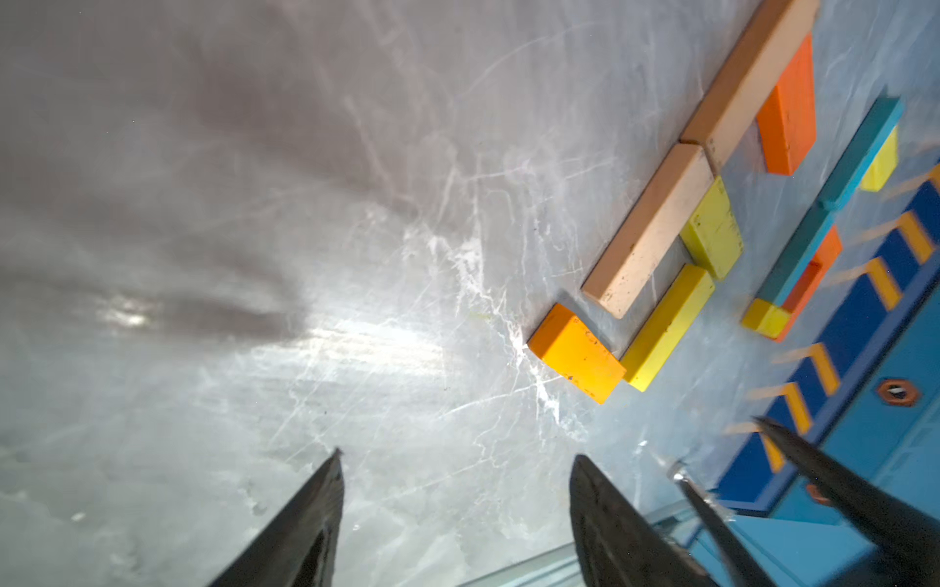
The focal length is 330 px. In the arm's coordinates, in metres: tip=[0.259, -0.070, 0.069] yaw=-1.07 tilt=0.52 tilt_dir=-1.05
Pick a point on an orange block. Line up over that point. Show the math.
Orange block: at (788, 113)
Spot straight below the gripper: (393, 361)
Offset right in the image ≈ 0.246 m
Offset up in the image ≈ 0.088 m
Image right, in the arm's axes = (cos(yaw), sin(yaw)) = (cos(-1.07), sin(-1.07)) = (0.480, -0.877)
Image up, in the arm's axes = (-sin(yaw), cos(yaw)) = (0.877, 0.480)
Move = offset right × image right + offset up × image up = 0.246 × (0.480, -0.877) + 0.088 × (0.877, 0.480) = (0.195, -0.174) m
Target = tip + move = (0.259, -0.070) + (0.195, -0.174) = (0.454, -0.244) m
Distance to move = √(0.195² + (-0.174)²) = 0.261 m
Lined up before moving (within 0.02 m)? 0.261 ≥ 0.02, so no
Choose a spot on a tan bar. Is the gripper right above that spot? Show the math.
Tan bar: at (683, 178)
Spot straight below the gripper: (393, 361)
Offset right in the image ≈ 0.153 m
Offset up in the image ≈ 0.060 m
Image right, in the arm's axes = (cos(yaw), sin(yaw)) = (cos(-1.07), sin(-1.07)) = (0.480, -0.877)
Image up, in the arm's axes = (-sin(yaw), cos(yaw)) = (0.877, 0.480)
Move = offset right × image right + offset up × image up = 0.153 × (0.480, -0.877) + 0.060 × (0.877, 0.480) = (0.126, -0.105) m
Target = tip + move = (0.259, -0.070) + (0.126, -0.105) = (0.385, -0.175) m
Distance to move = √(0.126² + (-0.105)²) = 0.164 m
Lined up (within 0.02 m)? 0.164 ≥ 0.02, so no
